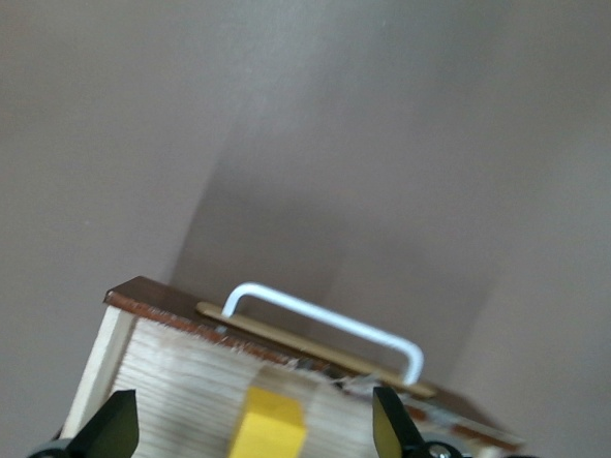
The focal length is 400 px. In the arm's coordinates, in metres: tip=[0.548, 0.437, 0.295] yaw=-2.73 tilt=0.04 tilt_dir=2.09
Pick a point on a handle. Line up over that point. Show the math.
Handle: pixel (327, 317)
Where the gripper would land: (266, 294)
Offset right in the image: about 0.048 m
Offset up in the image: about -0.020 m
Image right, in the arm's axes = (cos(yaw), sin(yaw)) = (cos(-2.73), sin(-2.73)) = (-0.916, -0.400)
Image up, in the arm's axes = (-sin(yaw), cos(yaw)) = (0.400, -0.916)
Move = offset right * image right + offset up * image up = 0.048 * (-0.916, -0.400) + (-0.020) * (0.400, -0.916) = (-0.052, -0.001) m
Goal = tip + move = (0.548, 0.437) + (-0.052, -0.001) = (0.496, 0.436) m
Distance to move = sqrt((-0.052)^2 + (-0.001)^2) = 0.052 m
Already lined up (within 0.02 m)? 0.052 >= 0.02, so no
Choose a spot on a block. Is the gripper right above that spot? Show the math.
Block: pixel (267, 435)
Where the gripper would land: (266, 294)
Offset right in the image: about -0.001 m
Offset up in the image: about -0.099 m
Image right, in the arm's axes = (cos(yaw), sin(yaw)) = (cos(-2.73), sin(-2.73)) = (-0.916, -0.400)
Image up, in the arm's axes = (-sin(yaw), cos(yaw)) = (0.400, -0.916)
Move = offset right * image right + offset up * image up = -0.001 * (-0.916, -0.400) + (-0.099) * (0.400, -0.916) = (-0.039, 0.091) m
Goal = tip + move = (0.548, 0.437) + (-0.039, 0.091) = (0.509, 0.528) m
Distance to move = sqrt((-0.039)^2 + 0.091^2) = 0.099 m
Lined up (within 0.02 m)? 0.099 >= 0.02, so no
